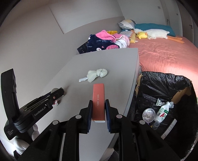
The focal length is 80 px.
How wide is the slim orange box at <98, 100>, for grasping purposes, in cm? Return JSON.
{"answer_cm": 1.8}
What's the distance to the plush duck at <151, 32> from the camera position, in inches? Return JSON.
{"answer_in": 35.9}
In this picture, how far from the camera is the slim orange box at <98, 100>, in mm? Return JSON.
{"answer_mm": 115}
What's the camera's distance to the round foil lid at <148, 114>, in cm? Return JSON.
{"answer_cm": 33.5}
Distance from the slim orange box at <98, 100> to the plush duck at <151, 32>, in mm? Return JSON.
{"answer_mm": 1572}
